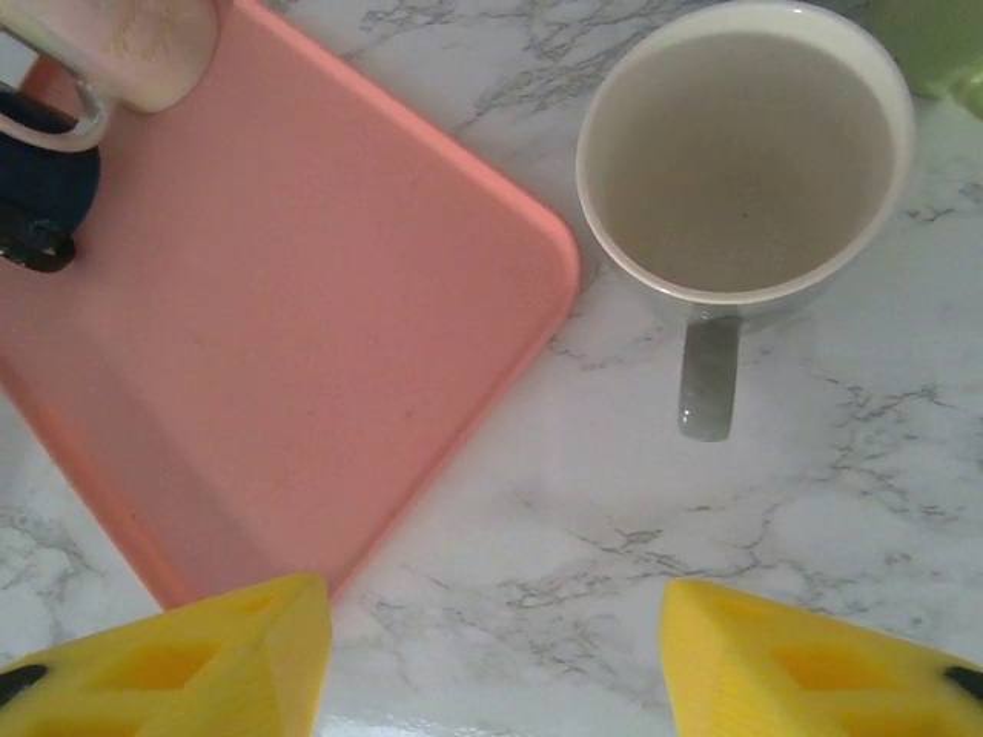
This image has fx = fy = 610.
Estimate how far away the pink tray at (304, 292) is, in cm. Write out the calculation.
Actual span ≈ 27.1 cm
Opposite edges: (96, 513), (422, 119)
Span in the image = sqrt((422 - 96)^2 + (513 - 119)^2) = 511 px
Depth = focal length * actual span / span in the image = 610 * 27.1 / 511 = 32.4 cm
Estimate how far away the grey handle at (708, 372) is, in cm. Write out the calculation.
Actual span ≈ 3.4 cm
Opposite edges: (702, 439), (714, 320)
Span in the image = sqrt((714 - 702)^2 + (439 - 320)^2) = 120 px
Depth = focal length * actual span / span in the image = 610 * 3.4 / 120 = 17.3 cm
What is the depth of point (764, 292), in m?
0.147
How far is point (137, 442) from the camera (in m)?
0.330
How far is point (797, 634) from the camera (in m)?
0.071
